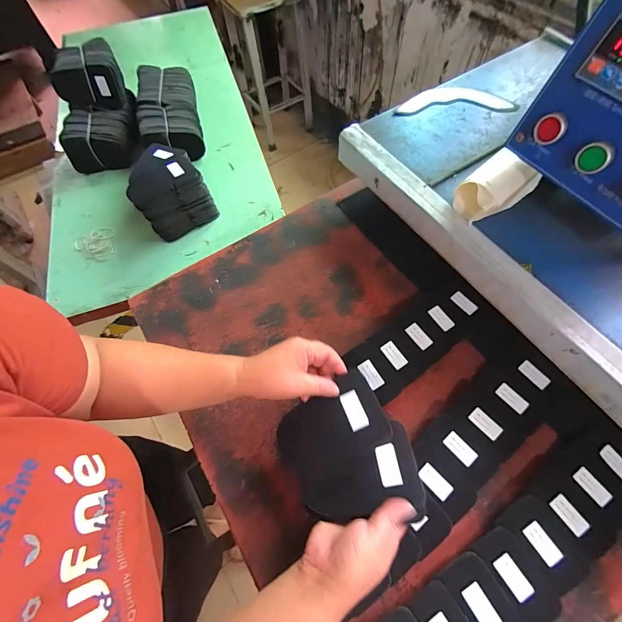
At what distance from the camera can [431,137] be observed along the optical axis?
0.522 m

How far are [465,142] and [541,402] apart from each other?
41.2cm

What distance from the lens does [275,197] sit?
743 millimetres

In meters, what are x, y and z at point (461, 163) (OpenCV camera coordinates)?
(0.231, -0.225, 0.484)

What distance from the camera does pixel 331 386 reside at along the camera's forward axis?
0.391 metres

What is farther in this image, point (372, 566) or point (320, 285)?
point (320, 285)

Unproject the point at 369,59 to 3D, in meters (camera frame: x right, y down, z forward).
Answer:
(0.270, -1.160, 1.465)

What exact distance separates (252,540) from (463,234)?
479mm

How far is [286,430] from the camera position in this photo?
0.398 metres

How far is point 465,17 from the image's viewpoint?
1.025m

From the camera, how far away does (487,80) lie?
574 millimetres

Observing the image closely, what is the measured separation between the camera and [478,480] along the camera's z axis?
39.9 centimetres

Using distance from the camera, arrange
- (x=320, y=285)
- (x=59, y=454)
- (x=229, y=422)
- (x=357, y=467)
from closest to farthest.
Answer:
(x=59, y=454)
(x=357, y=467)
(x=229, y=422)
(x=320, y=285)

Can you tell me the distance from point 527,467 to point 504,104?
576mm

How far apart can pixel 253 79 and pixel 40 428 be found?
2006mm

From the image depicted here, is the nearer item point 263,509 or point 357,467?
point 357,467

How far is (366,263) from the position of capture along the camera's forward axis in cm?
56.6

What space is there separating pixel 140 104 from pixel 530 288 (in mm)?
917

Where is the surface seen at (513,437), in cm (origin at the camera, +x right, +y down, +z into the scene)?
(27.0, 16.9, 42.2)

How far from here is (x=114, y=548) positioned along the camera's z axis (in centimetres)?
25.5

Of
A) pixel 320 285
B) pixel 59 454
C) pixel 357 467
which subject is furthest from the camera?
pixel 320 285

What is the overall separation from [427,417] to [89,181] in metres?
0.921

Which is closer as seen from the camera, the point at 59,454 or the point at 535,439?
the point at 59,454
